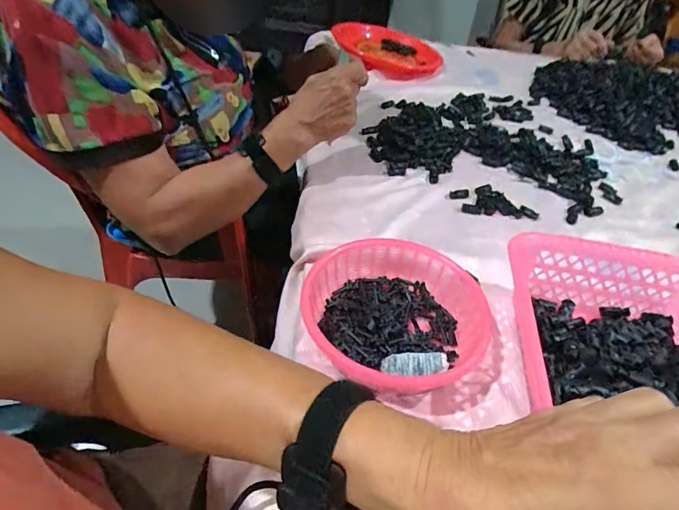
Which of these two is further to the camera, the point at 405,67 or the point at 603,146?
the point at 405,67

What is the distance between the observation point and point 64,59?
1.473 feet

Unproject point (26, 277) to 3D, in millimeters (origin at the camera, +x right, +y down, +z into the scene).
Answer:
(-170, 12, 234)

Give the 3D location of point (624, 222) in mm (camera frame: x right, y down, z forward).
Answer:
(402, -45, 607)

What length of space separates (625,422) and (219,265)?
637mm

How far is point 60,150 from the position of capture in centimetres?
48.4

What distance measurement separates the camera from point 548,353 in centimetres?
39.0

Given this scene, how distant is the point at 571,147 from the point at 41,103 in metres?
0.775

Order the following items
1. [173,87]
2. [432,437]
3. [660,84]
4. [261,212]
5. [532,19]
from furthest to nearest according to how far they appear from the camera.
[532,19] > [660,84] > [261,212] > [173,87] > [432,437]

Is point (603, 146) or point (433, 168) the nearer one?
point (433, 168)

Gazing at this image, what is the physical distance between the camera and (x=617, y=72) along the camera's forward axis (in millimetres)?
932

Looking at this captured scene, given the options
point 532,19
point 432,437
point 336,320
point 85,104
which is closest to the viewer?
point 432,437

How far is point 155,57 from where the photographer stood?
524 mm

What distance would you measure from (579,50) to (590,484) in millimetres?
1184

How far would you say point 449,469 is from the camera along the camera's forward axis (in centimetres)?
19.5

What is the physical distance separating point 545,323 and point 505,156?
1.208ft

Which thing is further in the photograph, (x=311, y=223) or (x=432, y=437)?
(x=311, y=223)

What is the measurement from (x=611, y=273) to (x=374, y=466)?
0.375 m

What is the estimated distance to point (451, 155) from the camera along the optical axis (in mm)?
695

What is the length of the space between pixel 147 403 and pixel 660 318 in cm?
48.6

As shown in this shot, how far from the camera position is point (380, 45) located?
1.012 meters

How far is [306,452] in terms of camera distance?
214 mm

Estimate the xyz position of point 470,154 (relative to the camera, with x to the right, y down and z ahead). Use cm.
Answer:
(21.4, -16.5, 70.7)
